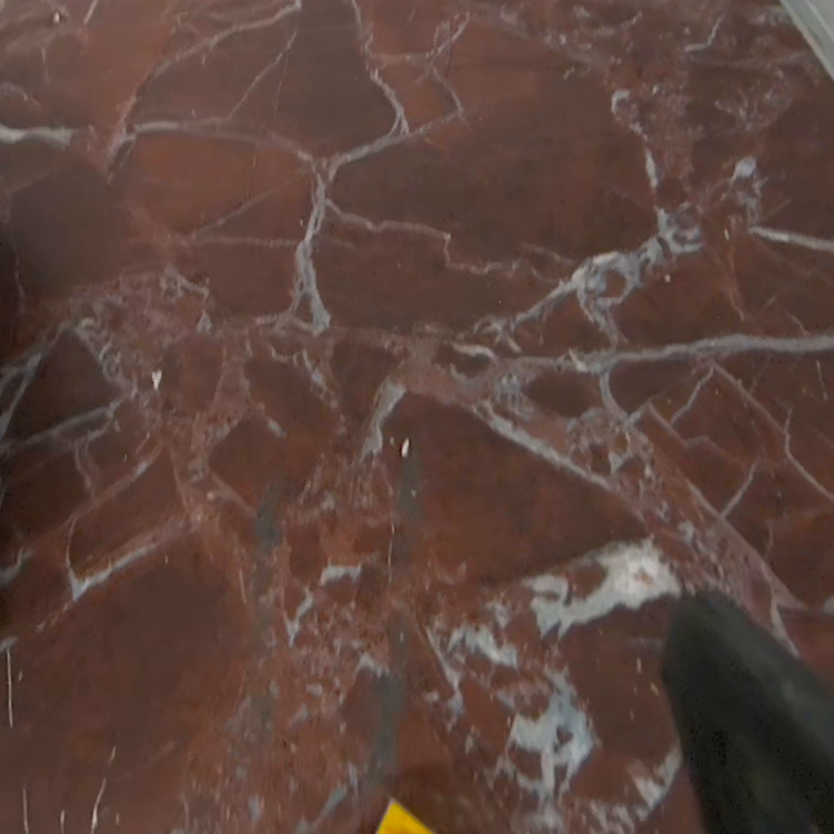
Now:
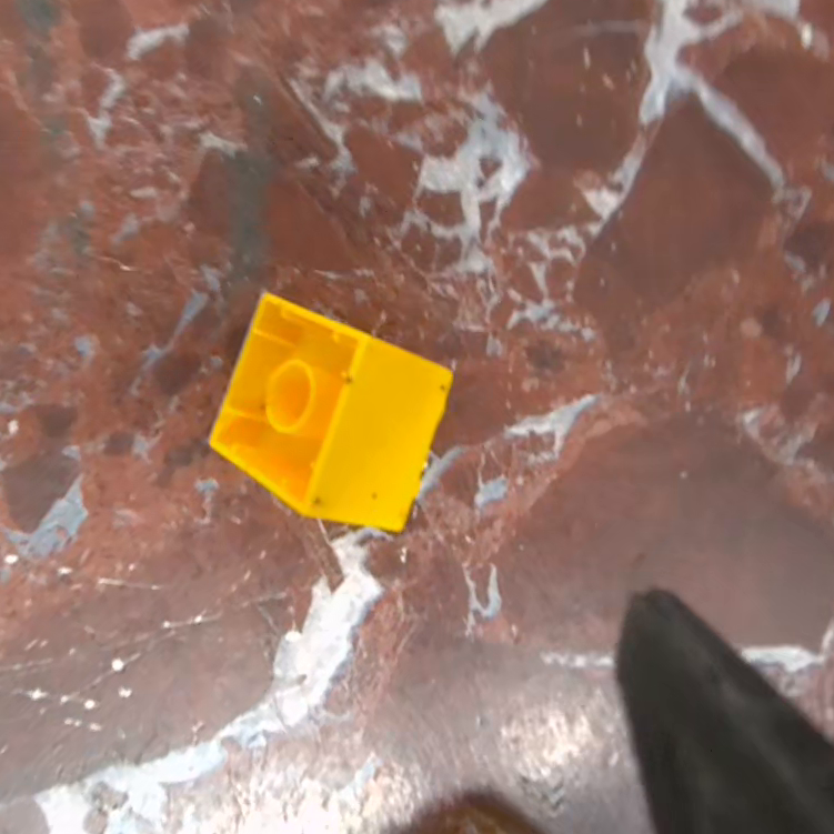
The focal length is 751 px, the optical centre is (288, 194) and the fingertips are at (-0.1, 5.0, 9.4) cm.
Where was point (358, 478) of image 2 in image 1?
out of view
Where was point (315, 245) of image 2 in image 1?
[429, 767]
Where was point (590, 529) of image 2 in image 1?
out of view
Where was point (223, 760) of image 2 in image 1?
out of view
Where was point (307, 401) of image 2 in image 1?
out of view
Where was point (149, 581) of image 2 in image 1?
out of view
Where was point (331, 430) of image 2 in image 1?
out of view
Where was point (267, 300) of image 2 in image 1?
[393, 806]
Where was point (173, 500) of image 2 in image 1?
out of view
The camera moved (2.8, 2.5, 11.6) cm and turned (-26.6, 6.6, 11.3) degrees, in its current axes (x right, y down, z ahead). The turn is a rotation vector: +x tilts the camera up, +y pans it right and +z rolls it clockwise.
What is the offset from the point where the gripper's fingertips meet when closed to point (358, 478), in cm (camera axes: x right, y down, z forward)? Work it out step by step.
In image 1: out of view, so can't triangulate
Depth ≈ 13.9 cm
Right of the camera ≈ 1.3 cm
Down from the camera ≈ 4.9 cm
Offset = (right, down, depth) − fingertips = (1.3, 4.9, 13.9) − (-0.1, 5.0, 9.4) = (1.4, -0.1, 4.5) cm
Between the fingers? no
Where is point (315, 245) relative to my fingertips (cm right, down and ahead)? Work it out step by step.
In image 1: (429, 767)
Lens distortion: small, but non-square pixels can throw off triangulation
Depth ≈ 16.9 cm
Right of the camera = (x − centre x) × depth / focal length = (315 − 288) × 16.9 / 751 = 0.6 cm
Down from the camera = (y − centre y) × depth / focal length = (245 − 194) × 16.9 / 751 = 1.1 cm
Offset = (right, down, depth) − fingertips = (0.6, 1.1, 16.9) − (-0.1, 5.0, 9.4) = (0.7, -3.9, 7.5) cm
Between the fingers? no
